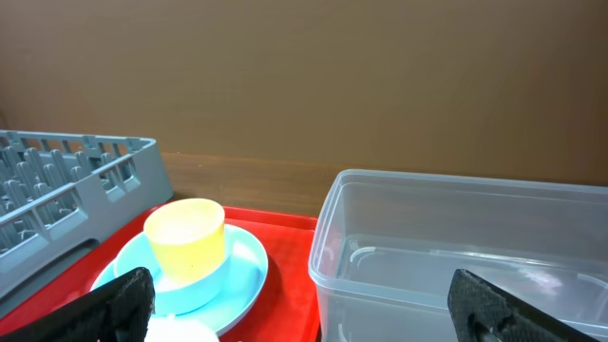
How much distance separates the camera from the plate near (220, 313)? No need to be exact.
0.29 metres

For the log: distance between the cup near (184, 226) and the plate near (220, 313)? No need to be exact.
0.09 metres

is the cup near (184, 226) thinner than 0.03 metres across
no

